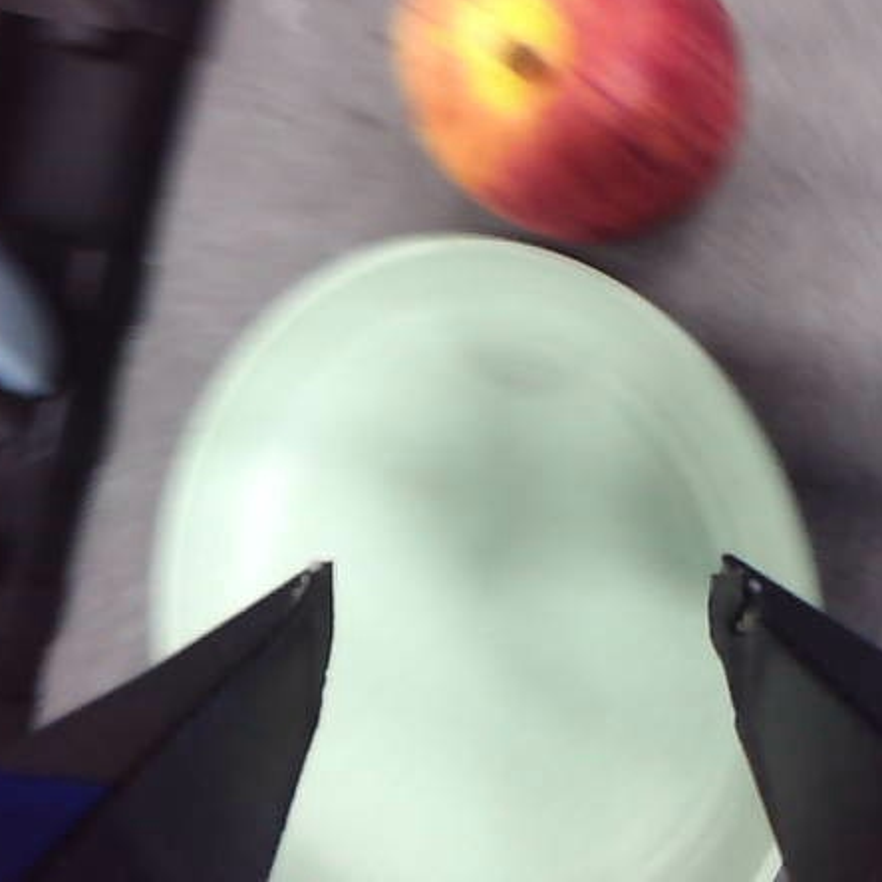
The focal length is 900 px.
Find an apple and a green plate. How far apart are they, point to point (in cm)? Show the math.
Apple: at (571, 56), depth ≈ 17.8 cm
Green plate: at (521, 465), depth ≈ 25.0 cm
Difference in the image plane ≈ 8.6 cm
Depth difference = 25.0 - 17.8 = 7.2 cm
Distance = √(difference in the image plane² + depth difference²) = √(8.6² + 7.2²) = 11.2 cm
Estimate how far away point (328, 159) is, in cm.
29.5
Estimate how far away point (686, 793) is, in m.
0.216
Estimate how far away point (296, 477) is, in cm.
29.1
